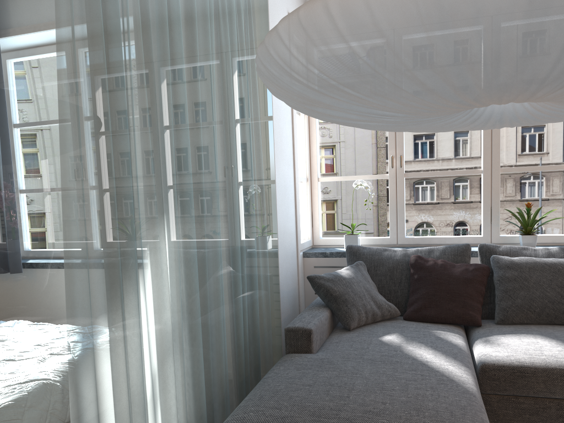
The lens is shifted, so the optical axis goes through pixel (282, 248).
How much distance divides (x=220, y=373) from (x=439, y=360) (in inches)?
40.8

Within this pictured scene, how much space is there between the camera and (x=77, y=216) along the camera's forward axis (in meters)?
1.37

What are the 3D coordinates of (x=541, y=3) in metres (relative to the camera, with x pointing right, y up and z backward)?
(0.44, 0.42, -0.83)

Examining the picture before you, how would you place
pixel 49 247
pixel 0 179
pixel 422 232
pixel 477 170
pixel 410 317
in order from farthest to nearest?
pixel 422 232, pixel 477 170, pixel 410 317, pixel 49 247, pixel 0 179

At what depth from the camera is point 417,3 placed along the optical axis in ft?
2.89

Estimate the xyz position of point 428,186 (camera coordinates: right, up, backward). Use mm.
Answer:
(17278, 7197, -57334)

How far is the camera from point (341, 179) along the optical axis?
13.0ft

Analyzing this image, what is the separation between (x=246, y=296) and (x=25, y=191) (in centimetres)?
154

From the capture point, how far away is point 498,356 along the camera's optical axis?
2.39m

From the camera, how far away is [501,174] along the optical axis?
5287 centimetres

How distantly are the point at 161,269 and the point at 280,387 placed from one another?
721 mm

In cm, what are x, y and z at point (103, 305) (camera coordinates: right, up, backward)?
(-54, -17, -147)

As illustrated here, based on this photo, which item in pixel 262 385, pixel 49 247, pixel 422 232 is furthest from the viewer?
pixel 422 232

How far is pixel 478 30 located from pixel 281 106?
2444 millimetres

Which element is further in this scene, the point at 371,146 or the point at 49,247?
the point at 371,146

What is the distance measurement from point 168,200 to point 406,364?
1301 mm

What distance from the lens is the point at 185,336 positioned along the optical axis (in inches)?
77.1

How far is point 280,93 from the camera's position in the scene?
4.81 feet

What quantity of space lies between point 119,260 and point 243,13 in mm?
1693

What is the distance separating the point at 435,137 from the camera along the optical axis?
185ft

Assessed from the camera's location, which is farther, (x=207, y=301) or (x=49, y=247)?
(x=207, y=301)

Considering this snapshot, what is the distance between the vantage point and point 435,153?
186 feet

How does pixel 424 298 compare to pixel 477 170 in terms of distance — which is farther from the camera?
pixel 477 170
